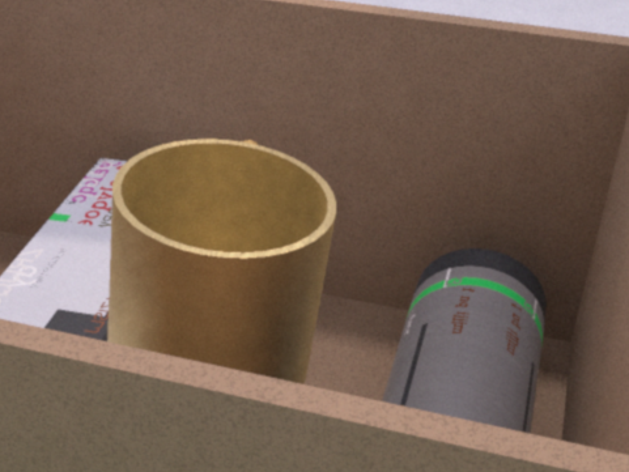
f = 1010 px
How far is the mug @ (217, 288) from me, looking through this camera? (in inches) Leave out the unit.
13.1
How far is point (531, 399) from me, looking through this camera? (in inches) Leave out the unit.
17.2
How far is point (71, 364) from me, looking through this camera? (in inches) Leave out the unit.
10.6
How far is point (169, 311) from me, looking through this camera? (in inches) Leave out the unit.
13.4
